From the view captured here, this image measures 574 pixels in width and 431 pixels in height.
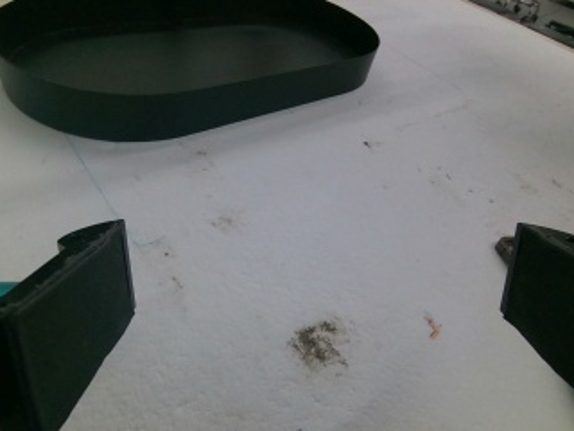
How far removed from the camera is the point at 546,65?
493 mm

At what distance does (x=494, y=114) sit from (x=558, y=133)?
0.061 metres

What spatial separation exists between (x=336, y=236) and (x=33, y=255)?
0.140 metres

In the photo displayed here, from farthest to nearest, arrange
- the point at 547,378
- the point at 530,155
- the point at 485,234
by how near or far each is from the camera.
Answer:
the point at 530,155
the point at 485,234
the point at 547,378

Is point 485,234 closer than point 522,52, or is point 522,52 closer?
point 485,234

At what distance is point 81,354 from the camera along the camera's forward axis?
0.068 metres

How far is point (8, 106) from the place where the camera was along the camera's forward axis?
0.222 m

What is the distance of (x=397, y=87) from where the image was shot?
0.354 m

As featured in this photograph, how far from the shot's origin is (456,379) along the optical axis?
0.162 m

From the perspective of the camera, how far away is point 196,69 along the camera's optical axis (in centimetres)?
29.7

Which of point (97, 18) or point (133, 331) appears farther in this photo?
point (97, 18)

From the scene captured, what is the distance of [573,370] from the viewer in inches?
2.87

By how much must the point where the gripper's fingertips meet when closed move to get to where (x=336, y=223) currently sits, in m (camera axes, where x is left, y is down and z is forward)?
(-0.020, -0.003, 0.098)

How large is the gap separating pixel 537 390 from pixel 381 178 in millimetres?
137

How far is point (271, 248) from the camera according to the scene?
0.189 metres

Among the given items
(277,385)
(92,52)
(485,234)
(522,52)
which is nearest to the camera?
(277,385)

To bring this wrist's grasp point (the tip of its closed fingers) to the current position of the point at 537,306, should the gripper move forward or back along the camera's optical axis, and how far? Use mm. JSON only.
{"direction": "back", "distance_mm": 32}

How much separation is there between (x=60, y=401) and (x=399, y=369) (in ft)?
0.433

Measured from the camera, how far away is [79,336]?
2.67 inches

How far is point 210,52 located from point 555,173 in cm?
28.9

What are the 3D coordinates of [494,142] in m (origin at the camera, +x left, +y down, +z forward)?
(-0.167, -0.059, 0.316)

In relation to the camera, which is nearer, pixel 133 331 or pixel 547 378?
pixel 133 331

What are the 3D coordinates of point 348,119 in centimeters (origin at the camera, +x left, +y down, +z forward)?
(-4.6, -7.2, 29.4)

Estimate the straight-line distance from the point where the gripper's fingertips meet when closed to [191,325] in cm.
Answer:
7.0

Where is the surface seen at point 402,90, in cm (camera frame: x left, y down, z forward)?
(-10.3, -11.2, 35.0)

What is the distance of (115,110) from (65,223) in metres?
0.069

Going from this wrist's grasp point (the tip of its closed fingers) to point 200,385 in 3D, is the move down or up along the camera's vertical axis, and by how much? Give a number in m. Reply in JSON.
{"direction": "down", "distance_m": 0.053}
